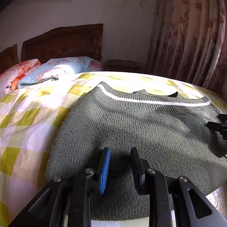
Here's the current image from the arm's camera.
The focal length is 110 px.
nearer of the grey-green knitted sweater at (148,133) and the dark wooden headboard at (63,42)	grey-green knitted sweater
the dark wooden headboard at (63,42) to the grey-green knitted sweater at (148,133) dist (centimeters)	181.9
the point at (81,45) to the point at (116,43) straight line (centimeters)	53.1
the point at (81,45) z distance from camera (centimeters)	134.9
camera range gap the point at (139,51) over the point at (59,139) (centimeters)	138.7
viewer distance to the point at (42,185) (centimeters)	9.5
